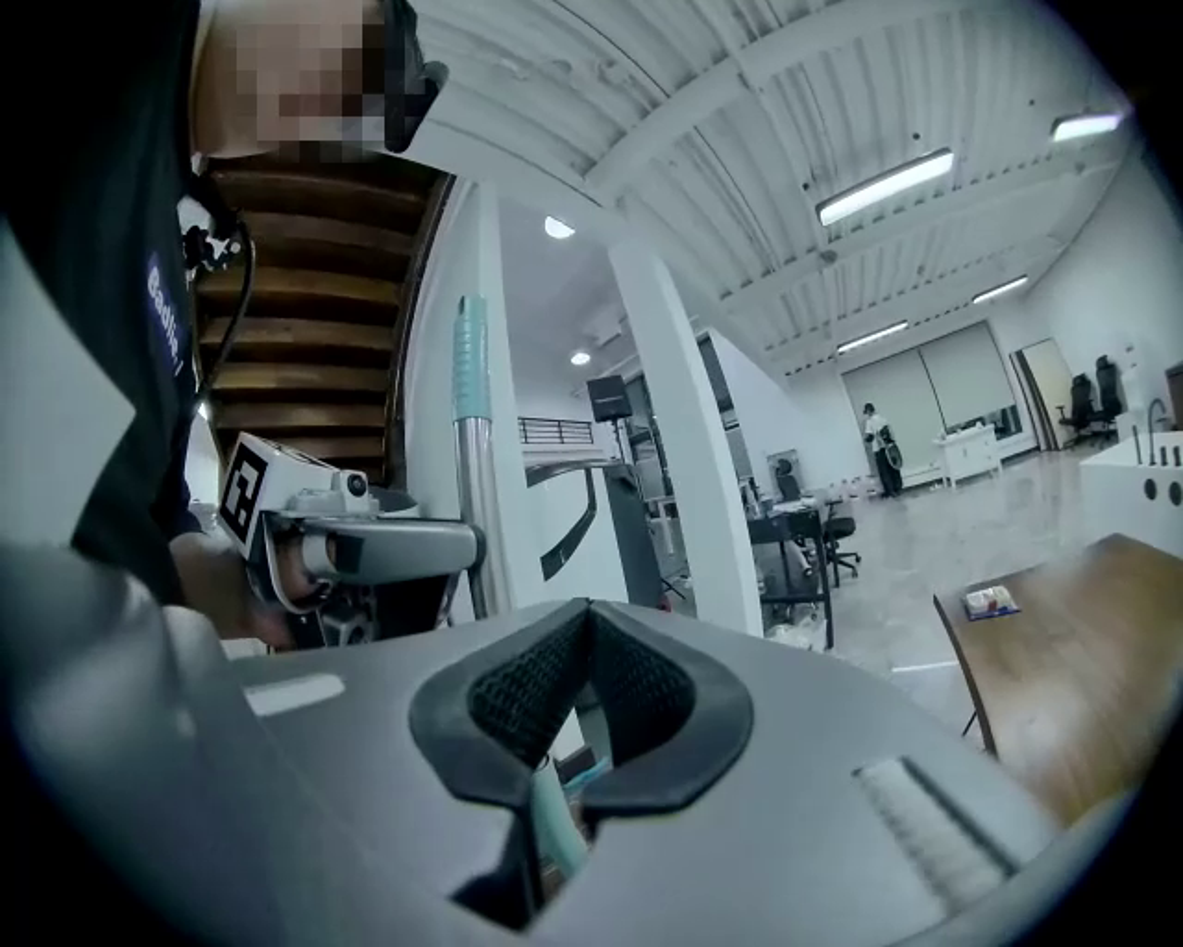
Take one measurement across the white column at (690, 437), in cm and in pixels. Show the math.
True size ≈ 27.2 cm
Endpoints: (663, 444), (721, 430)
Size in pixels = √((721 - 663)² + (444 - 430)²) = 60 px
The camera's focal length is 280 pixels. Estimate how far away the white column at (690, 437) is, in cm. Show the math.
Distance from the camera = focal length × true size / size in pixels = 280 × 27.2 / 60 = 126.9 cm
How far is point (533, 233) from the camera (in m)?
3.572
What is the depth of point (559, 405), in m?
8.359
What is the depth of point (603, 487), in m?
1.284
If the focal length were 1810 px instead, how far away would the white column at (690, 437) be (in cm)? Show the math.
Distance from the camera = focal length × true size / size in pixels = 1810 × 27.2 / 60 = 820.5 cm
